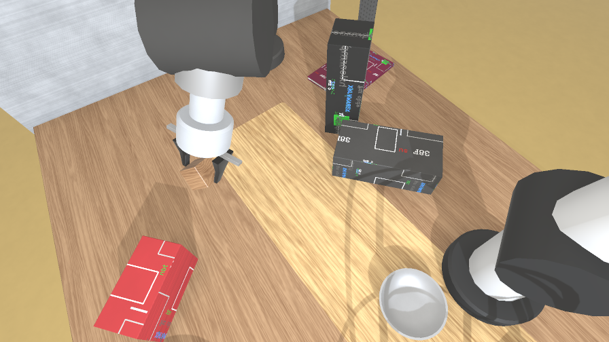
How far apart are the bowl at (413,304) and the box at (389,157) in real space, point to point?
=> About 24.2 cm
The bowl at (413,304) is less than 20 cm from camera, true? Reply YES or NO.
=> NO
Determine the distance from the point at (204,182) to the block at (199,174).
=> About 1.6 cm
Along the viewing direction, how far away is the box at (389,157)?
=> About 53.4 cm
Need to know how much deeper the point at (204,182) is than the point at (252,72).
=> About 13.9 cm
